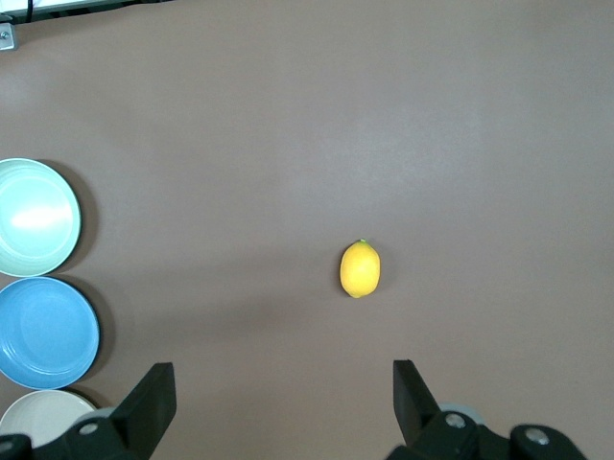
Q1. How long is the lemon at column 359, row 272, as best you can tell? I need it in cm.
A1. Looks like 8.8 centimeters.

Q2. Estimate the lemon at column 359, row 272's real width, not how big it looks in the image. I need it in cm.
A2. I'd estimate 5.9 centimeters.

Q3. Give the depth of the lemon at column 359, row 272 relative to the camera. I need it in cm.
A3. It's about 56.5 centimeters away.

